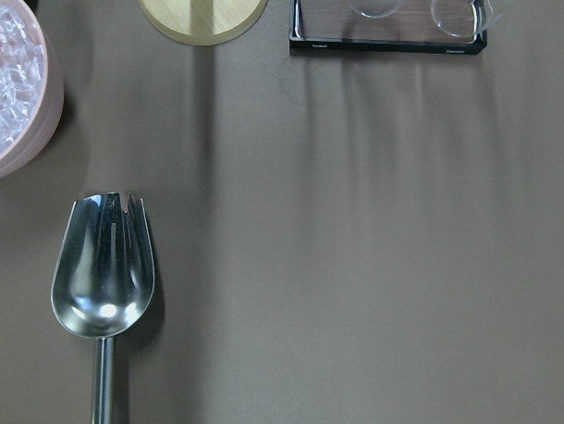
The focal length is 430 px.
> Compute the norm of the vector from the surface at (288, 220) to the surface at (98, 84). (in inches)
10.1 in.
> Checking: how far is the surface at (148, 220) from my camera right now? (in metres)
0.453 m.
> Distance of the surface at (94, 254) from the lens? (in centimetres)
42.2 cm.
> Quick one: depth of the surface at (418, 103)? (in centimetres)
46.5 cm.
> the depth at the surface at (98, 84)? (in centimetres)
47.0 cm.
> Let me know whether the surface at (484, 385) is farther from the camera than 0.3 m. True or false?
True.
